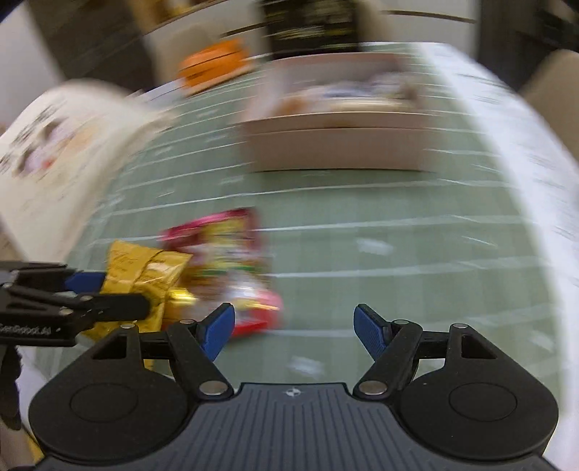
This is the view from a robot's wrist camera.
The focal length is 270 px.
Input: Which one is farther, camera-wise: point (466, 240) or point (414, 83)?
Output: Point (414, 83)
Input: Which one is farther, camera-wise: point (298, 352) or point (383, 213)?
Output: Point (383, 213)
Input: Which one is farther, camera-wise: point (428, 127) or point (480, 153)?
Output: Point (480, 153)
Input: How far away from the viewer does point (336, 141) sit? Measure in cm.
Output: Roughly 24.0 centimeters
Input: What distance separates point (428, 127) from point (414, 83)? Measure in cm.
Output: Roughly 10.8 centimeters
